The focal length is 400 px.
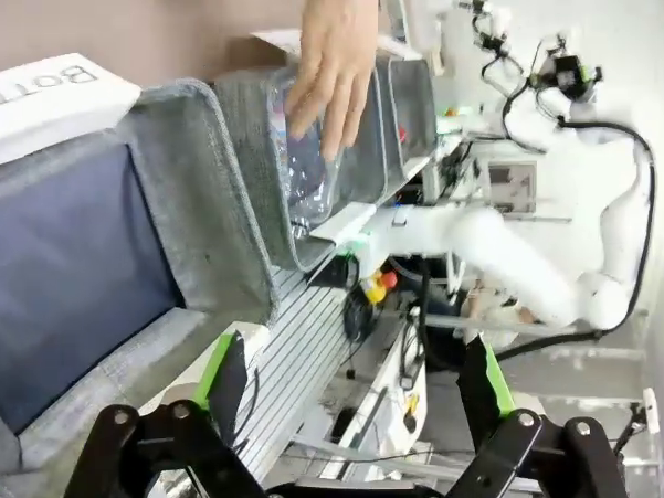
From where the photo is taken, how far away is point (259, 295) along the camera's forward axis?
0.357m

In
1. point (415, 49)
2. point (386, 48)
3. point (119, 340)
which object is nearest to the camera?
point (119, 340)

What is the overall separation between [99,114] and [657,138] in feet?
11.649

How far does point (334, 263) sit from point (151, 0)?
651 mm

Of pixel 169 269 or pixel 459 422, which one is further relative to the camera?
pixel 459 422

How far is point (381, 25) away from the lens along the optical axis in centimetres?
85.1

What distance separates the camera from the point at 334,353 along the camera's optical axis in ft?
3.354

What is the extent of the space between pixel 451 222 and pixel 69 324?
0.777 meters

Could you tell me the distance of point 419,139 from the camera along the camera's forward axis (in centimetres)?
91.7

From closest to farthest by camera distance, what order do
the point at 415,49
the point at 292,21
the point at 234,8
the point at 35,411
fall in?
1. the point at 35,411
2. the point at 234,8
3. the point at 292,21
4. the point at 415,49

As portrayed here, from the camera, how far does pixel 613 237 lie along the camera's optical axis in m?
0.649

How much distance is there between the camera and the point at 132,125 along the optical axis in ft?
1.025

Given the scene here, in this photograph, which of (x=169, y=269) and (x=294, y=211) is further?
(x=294, y=211)

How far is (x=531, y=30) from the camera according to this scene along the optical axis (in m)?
2.457

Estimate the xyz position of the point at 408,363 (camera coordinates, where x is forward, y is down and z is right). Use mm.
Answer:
(1224, 365, 243)

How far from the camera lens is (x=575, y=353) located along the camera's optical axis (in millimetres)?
2969

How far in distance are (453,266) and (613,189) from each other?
5.532ft

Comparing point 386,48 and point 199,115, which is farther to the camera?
point 386,48

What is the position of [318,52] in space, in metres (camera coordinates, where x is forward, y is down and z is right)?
(0.326, -0.174, -0.011)

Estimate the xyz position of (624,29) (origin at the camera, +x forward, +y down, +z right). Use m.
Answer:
(2.093, -1.653, 2.214)

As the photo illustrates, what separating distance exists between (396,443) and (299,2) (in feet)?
3.915

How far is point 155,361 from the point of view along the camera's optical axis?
325mm

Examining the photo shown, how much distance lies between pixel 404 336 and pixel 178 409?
3.831 ft
